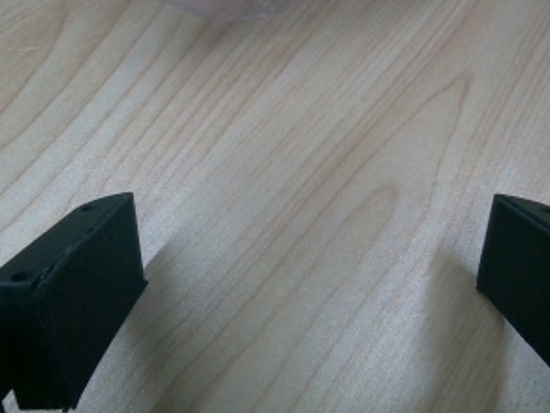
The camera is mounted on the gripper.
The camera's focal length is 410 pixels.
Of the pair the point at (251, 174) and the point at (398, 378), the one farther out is the point at (251, 174).
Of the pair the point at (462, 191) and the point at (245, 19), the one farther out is the point at (245, 19).
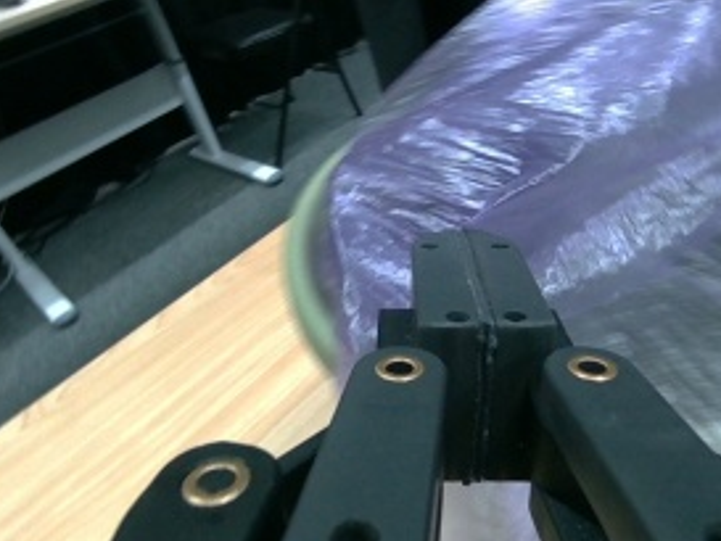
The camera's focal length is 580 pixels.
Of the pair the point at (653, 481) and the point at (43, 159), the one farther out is the point at (43, 159).
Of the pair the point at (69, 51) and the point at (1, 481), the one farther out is the point at (69, 51).
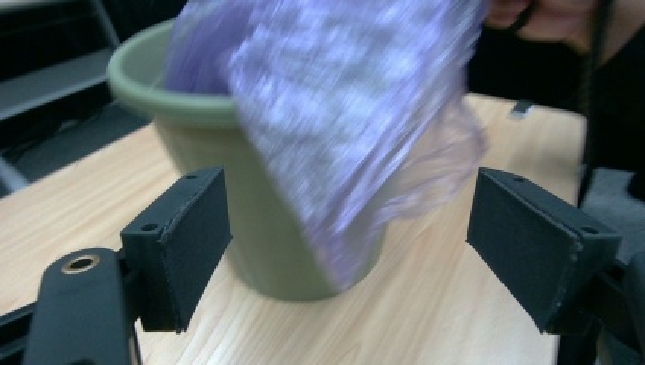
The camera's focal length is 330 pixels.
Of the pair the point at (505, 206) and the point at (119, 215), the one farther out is the point at (119, 215).
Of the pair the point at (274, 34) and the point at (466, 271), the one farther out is the point at (466, 271).
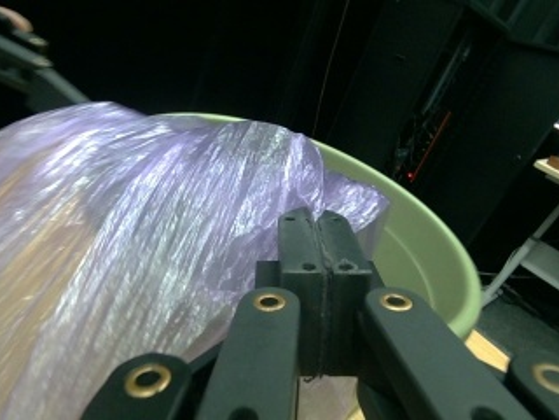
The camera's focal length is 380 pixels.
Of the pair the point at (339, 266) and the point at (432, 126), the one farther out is the point at (432, 126).
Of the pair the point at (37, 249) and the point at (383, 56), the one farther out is the point at (383, 56).
